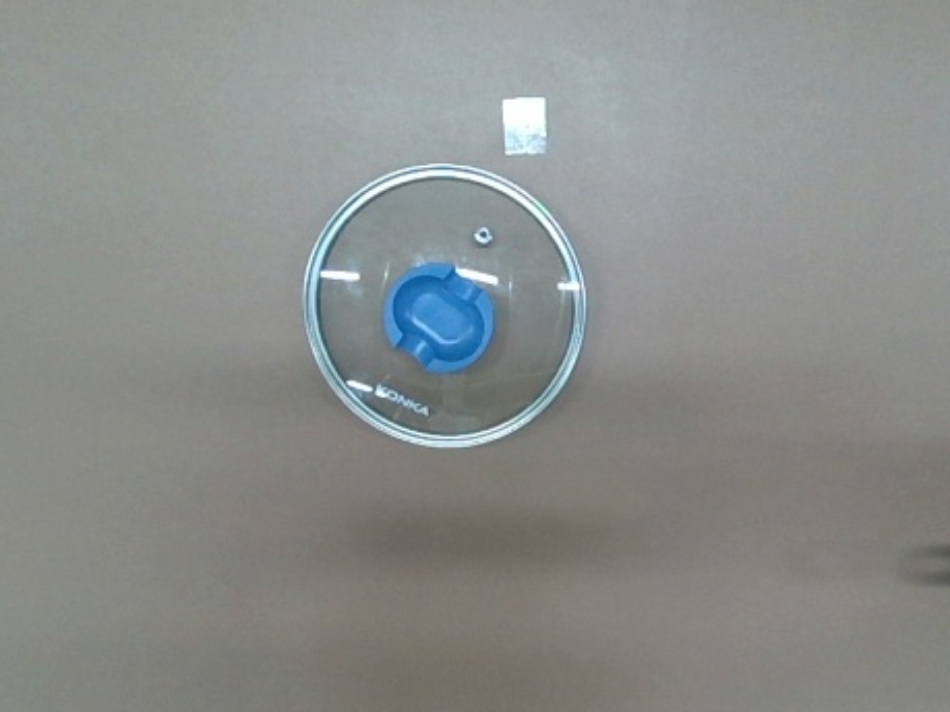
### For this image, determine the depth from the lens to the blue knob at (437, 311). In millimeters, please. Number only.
451

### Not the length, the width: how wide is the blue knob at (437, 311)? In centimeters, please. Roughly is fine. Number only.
6

